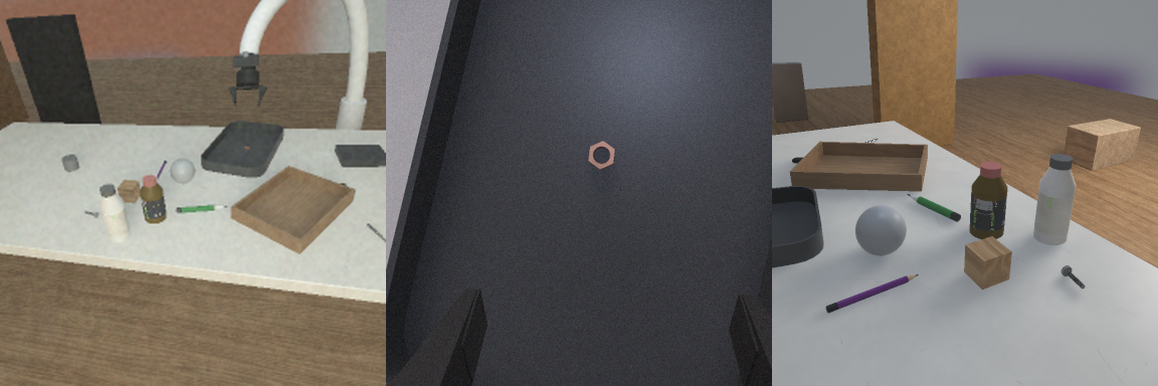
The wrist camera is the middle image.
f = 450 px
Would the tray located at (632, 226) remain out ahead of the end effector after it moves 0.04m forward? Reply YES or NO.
YES
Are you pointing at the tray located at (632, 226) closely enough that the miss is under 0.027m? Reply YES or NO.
NO
